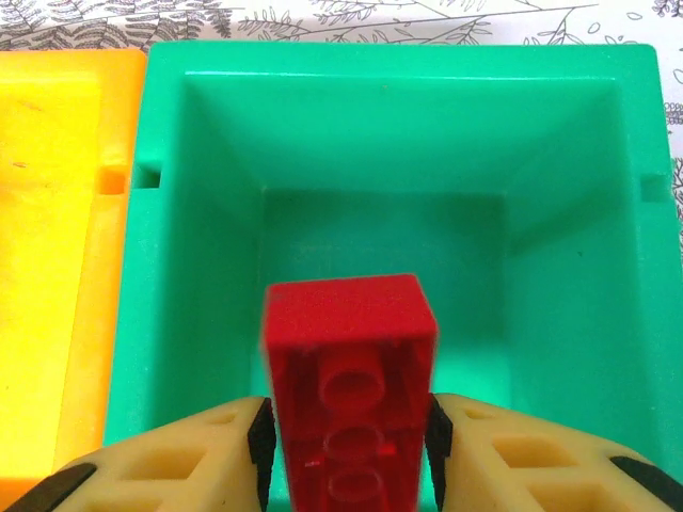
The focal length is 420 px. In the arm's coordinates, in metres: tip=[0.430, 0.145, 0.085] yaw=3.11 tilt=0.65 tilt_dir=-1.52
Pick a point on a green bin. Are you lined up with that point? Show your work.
Green bin: pixel (577, 266)
Spot straight below the gripper: (349, 414)
Gap right in the picture ≈ 0.060 m
Gap up in the picture ≈ 0.034 m
Picture right, in the arm's axes = (cos(yaw), sin(yaw)) = (cos(3.11), sin(3.11)) = (-1.000, 0.032)
Picture up, in the arm's axes = (-sin(yaw), cos(yaw)) = (-0.032, -1.000)
Move = gap right × picture right + gap up × picture up = 0.060 × (-1.000, 0.032) + 0.034 × (-0.032, -1.000) = (-0.061, -0.032) m
New position = tip + move = (0.430, 0.145) + (-0.061, -0.032) = (0.369, 0.113) m
Length of the move = √((-0.061)² + (-0.032)²) = 0.069 m
Lined up (within 0.02 m)? 0.069 ≥ 0.02, so no
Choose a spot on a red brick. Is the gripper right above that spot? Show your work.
Red brick: pixel (350, 340)
Spot straight below the gripper: (349, 414)
Gap right in the picture ≈ 0.002 m
Gap up in the picture ≈ 0.015 m
Picture right, in the arm's axes = (cos(yaw), sin(yaw)) = (cos(3.11), sin(3.11)) = (-1.000, 0.032)
Picture up, in the arm's axes = (-sin(yaw), cos(yaw)) = (-0.032, -1.000)
Move = gap right × picture right + gap up × picture up = 0.002 × (-1.000, 0.032) + 0.015 × (-0.032, -1.000) = (-0.002, -0.015) m
New position = tip + move = (0.430, 0.145) + (-0.002, -0.015) = (0.428, 0.130) m
Length of the move = √((-0.002)² + (-0.015)²) = 0.015 m
Lined up (within 0.02 m)? 0.015 < 0.02, so yes
